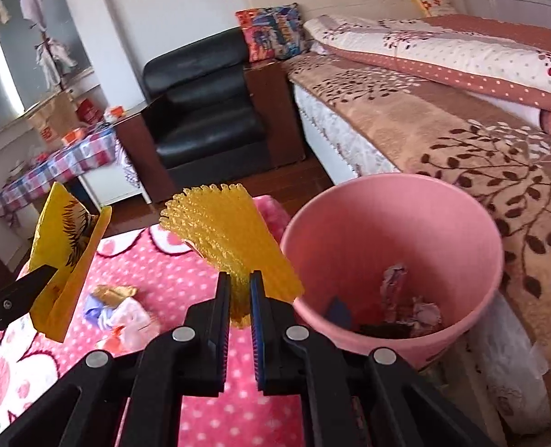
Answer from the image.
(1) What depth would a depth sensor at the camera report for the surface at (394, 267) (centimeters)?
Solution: 39.0
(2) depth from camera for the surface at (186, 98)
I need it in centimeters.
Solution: 156.9
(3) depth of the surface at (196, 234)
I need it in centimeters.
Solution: 13.3
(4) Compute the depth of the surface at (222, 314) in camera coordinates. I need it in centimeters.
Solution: 9.2
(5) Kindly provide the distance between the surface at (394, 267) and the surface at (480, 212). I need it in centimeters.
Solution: 17.5
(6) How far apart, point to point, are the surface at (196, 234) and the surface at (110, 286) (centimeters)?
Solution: 27.0
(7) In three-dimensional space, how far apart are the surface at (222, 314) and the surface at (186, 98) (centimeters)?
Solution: 176.4
